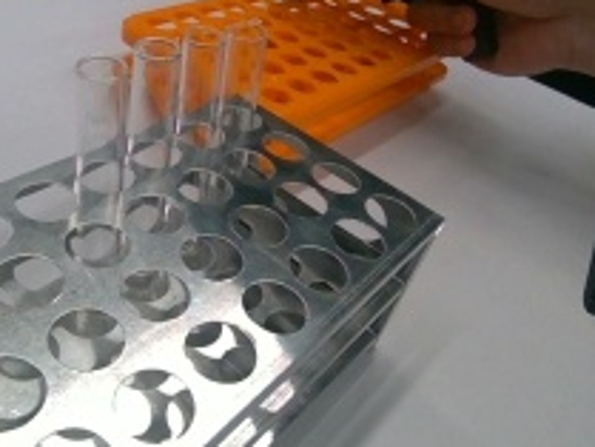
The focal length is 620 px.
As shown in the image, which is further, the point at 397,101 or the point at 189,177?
the point at 397,101

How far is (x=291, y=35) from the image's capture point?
1.283 ft

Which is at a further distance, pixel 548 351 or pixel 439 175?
pixel 439 175

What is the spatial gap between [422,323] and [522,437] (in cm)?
6.0

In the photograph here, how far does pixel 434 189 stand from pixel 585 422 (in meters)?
0.155

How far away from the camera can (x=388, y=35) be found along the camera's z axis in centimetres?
43.0

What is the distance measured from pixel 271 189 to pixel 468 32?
239 millimetres

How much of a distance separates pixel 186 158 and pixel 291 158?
5.0 cm

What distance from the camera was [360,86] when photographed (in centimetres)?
36.5

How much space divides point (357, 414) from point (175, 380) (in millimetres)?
118

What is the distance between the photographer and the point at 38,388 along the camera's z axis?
134 millimetres

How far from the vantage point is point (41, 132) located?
31.9 cm

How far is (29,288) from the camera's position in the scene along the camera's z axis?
0.153 metres

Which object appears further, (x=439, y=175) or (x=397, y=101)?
(x=397, y=101)

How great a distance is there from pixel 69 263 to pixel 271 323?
0.189 feet

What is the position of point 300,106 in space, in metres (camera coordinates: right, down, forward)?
(0.001, -0.061, 0.322)

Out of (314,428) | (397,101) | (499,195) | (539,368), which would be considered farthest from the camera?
(397,101)

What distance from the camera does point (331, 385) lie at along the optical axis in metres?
0.254

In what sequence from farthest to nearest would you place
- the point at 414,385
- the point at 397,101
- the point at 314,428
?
the point at 397,101 → the point at 414,385 → the point at 314,428

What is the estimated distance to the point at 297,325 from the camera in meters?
0.175

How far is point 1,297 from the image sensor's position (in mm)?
148

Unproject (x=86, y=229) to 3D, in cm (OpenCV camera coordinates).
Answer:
(-6.1, 0.2, 17.4)

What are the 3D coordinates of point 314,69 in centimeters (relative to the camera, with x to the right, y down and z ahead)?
(0.9, -9.0, 35.8)
